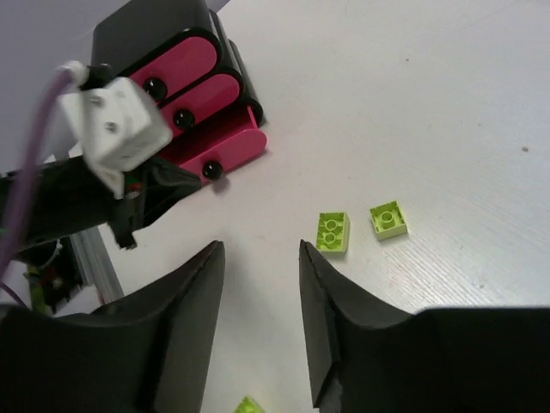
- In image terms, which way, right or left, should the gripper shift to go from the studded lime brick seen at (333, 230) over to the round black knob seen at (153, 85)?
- left
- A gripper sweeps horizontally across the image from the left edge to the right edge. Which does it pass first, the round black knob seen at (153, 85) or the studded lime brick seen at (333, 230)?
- the round black knob
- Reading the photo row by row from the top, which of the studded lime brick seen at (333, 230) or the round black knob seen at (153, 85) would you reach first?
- the round black knob
